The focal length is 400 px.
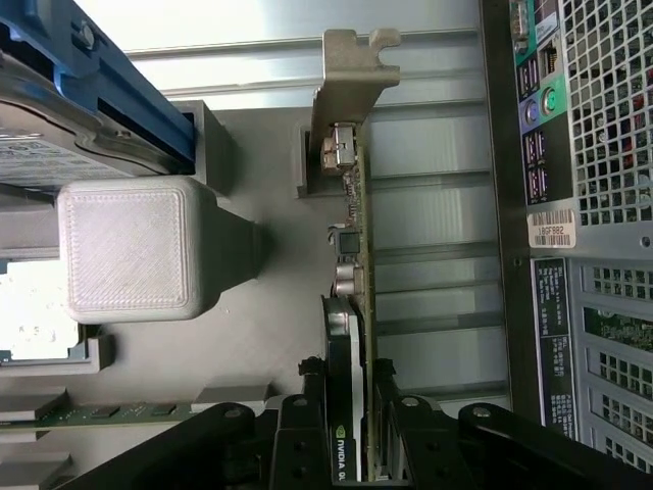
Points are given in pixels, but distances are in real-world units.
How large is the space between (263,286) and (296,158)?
0.246 feet

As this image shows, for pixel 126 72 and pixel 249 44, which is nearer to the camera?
pixel 126 72

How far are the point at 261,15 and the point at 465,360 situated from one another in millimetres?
225

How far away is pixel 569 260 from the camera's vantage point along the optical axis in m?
0.208

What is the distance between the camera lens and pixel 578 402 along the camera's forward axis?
208 mm

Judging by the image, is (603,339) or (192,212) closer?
(192,212)

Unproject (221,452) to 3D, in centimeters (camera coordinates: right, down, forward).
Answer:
(-2.3, 4.6, 9.0)

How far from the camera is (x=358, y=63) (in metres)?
0.096

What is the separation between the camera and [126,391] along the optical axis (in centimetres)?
21.6

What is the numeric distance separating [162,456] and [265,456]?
25 mm

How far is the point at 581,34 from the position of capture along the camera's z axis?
158mm

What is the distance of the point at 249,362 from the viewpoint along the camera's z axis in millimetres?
219

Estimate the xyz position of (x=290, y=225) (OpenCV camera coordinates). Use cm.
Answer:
(-1.9, -1.4, 21.9)

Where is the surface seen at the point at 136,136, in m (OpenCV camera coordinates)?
(-0.061, -0.037, 0.129)

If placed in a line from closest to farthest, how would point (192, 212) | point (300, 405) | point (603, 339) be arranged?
point (192, 212)
point (300, 405)
point (603, 339)

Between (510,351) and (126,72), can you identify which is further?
(510,351)

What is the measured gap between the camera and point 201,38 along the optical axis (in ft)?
0.729

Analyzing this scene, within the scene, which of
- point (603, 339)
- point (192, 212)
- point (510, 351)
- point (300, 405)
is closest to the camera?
point (192, 212)

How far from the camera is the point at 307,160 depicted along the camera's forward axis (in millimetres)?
195

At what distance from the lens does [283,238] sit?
0.719 ft

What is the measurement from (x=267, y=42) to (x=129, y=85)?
0.127 meters

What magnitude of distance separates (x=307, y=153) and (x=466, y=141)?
96 mm

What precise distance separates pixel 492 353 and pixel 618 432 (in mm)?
64
